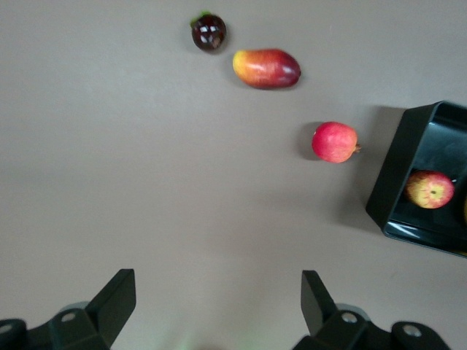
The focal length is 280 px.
To reach the dark fruit at (208, 27), the hand has to go left.
Compared with the fingertips, the oval fruit at (266, 68) sits off to the side by 6.3 centimeters to the right.
In image space, the end effector points at the oval fruit at (266, 68) after moving up.
In the wrist camera image, the vertical offset of the dark fruit at (208, 27) from the gripper's pointing line is 28.9 centimeters up.
The dark fruit at (208, 27) lies at roughly 47.4 centimeters from the camera.
